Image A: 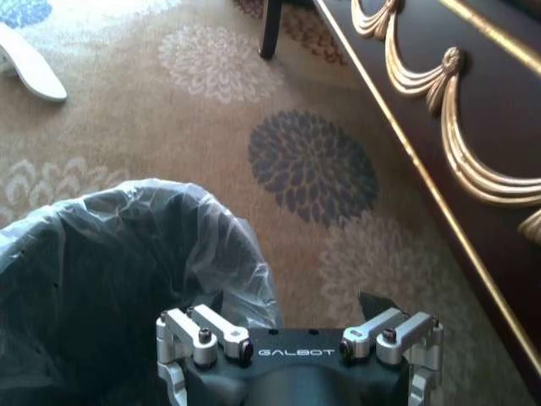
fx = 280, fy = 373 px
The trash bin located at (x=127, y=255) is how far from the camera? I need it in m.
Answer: approx. 0.240 m
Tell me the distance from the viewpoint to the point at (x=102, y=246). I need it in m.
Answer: approx. 0.226 m
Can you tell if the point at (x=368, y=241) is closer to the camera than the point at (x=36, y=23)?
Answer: yes
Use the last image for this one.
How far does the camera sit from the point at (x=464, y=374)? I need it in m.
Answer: approx. 0.500 m
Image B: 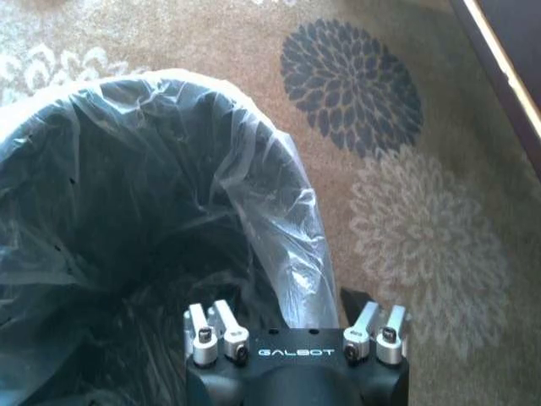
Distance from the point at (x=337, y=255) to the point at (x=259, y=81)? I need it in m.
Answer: approx. 0.336 m
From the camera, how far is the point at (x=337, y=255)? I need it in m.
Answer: approx. 0.488 m
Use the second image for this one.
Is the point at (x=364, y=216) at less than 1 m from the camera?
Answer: yes
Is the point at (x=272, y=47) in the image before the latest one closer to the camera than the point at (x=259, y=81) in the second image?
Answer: no
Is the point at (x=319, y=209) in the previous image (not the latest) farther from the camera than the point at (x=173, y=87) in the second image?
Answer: yes
